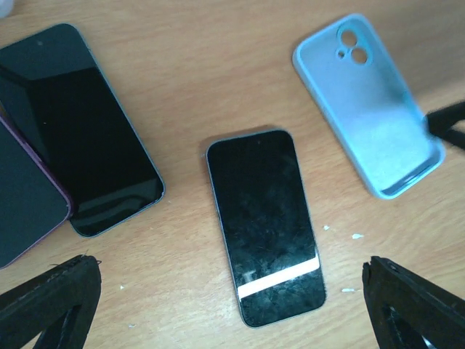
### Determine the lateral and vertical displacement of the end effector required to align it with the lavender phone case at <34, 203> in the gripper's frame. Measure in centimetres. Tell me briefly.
The gripper should go 13.4 cm left and 3.0 cm down.

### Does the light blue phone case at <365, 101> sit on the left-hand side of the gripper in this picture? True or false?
false

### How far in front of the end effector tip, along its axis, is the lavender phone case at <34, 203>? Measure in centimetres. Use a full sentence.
Counting only the direction the gripper points, the lavender phone case at <34, 203> is ahead of the jaw tips by 8.9 cm.

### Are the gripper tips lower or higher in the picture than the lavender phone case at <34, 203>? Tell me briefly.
In the picture, the gripper tips appear lower than the lavender phone case at <34, 203>.

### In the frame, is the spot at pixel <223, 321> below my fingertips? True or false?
True.

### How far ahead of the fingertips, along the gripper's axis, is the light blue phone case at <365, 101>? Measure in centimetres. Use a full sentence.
The light blue phone case at <365, 101> lies ahead of the gripper tips, along the gripper axis, by 18.1 cm.

